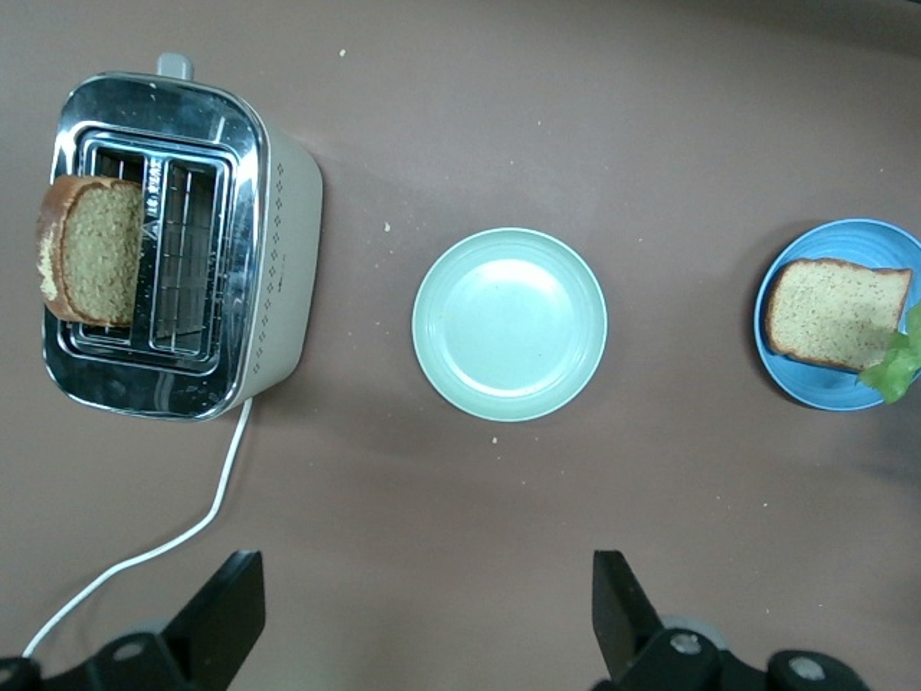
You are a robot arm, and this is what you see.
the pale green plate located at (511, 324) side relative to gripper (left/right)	right
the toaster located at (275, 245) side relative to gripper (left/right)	left
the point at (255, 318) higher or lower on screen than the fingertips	higher
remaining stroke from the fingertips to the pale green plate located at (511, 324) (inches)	16.9
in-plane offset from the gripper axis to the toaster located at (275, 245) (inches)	left 5.5, up 4.8
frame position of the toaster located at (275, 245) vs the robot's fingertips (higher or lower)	higher
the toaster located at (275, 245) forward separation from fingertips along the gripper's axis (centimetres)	28.5
